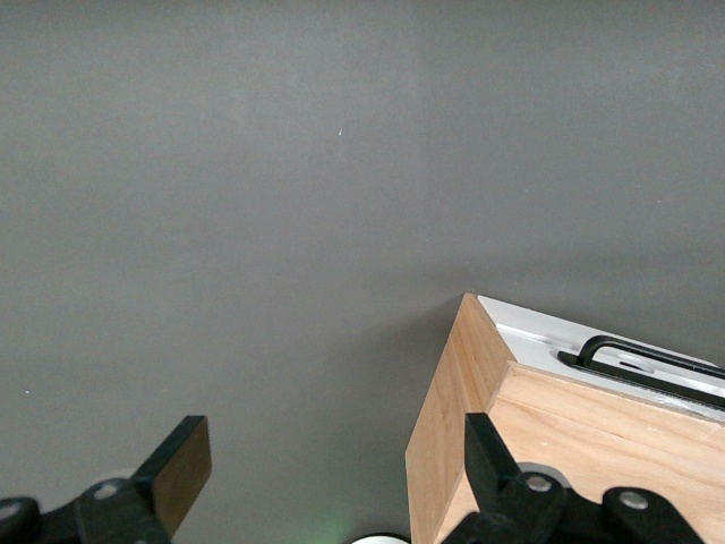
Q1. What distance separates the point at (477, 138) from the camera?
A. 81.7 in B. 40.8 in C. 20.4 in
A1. C.

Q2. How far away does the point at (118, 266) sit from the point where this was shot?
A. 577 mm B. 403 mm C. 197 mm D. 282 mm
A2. A.

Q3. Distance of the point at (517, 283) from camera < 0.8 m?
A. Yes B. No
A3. A.

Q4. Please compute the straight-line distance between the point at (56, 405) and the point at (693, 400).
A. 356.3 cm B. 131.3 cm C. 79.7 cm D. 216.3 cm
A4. C.

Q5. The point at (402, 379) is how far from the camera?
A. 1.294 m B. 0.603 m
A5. B.

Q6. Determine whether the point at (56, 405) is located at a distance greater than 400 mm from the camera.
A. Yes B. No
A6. A.

